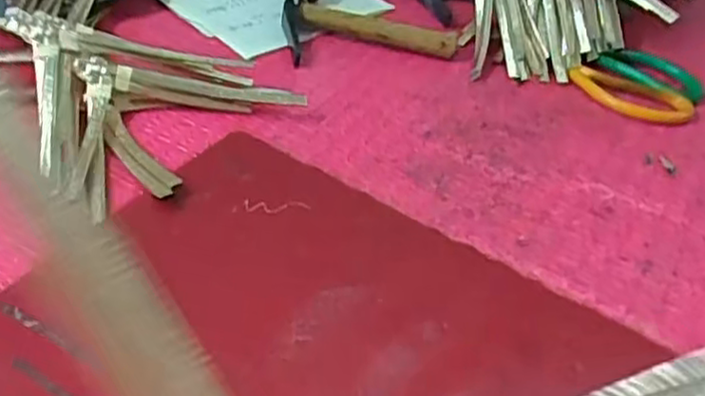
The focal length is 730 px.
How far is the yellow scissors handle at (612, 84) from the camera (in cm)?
59.3
